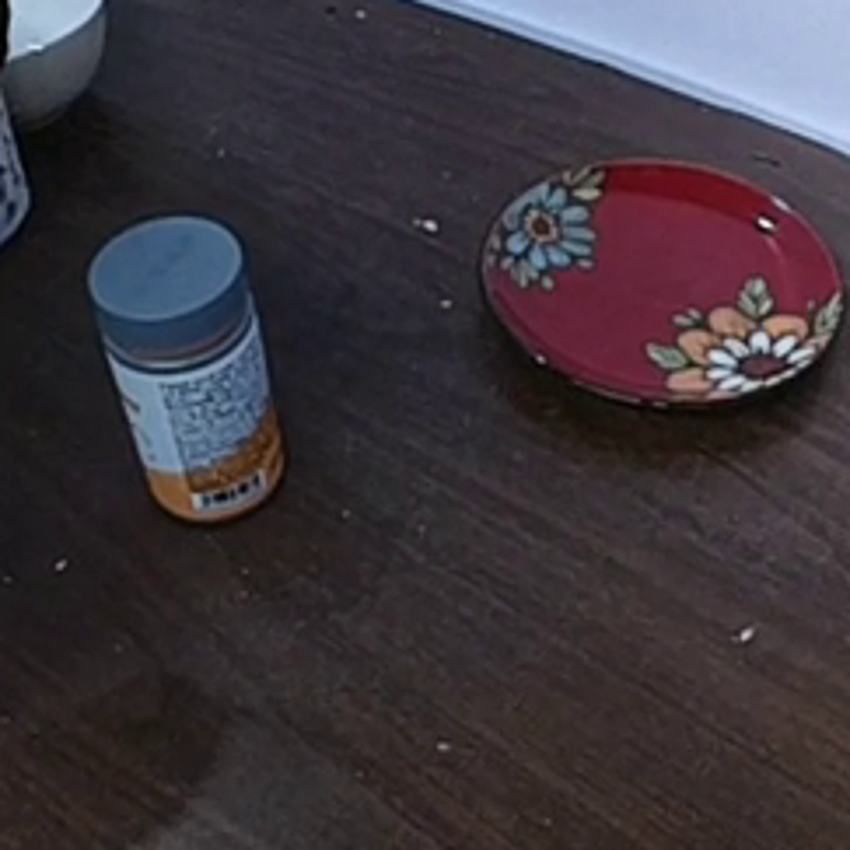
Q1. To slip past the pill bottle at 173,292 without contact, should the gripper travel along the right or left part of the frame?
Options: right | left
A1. right

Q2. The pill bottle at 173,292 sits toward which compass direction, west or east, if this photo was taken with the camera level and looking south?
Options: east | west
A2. east

